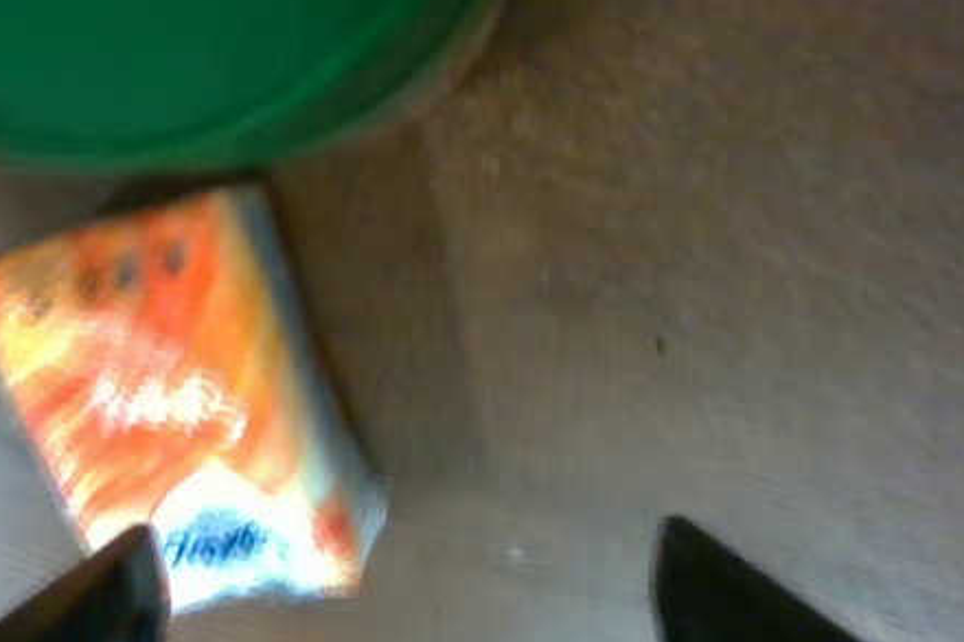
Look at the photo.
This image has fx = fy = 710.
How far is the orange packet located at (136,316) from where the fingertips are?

About 5.8 cm.

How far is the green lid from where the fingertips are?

About 10.6 cm.

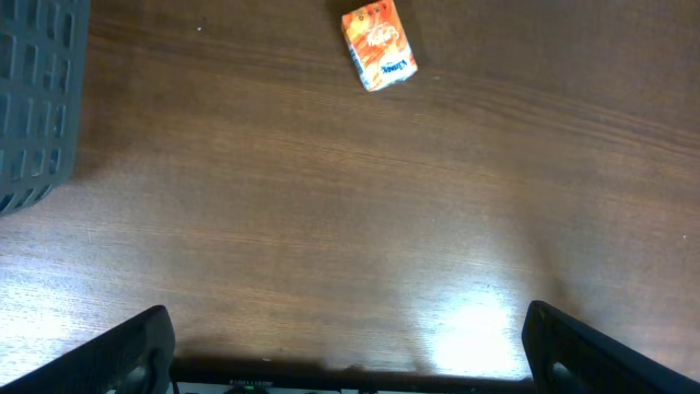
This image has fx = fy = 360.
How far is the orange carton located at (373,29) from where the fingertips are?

About 31.3 cm.

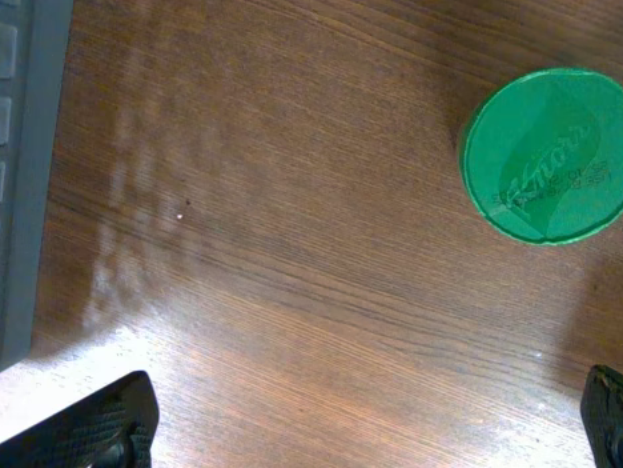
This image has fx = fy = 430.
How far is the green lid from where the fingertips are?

About 11.4 cm.

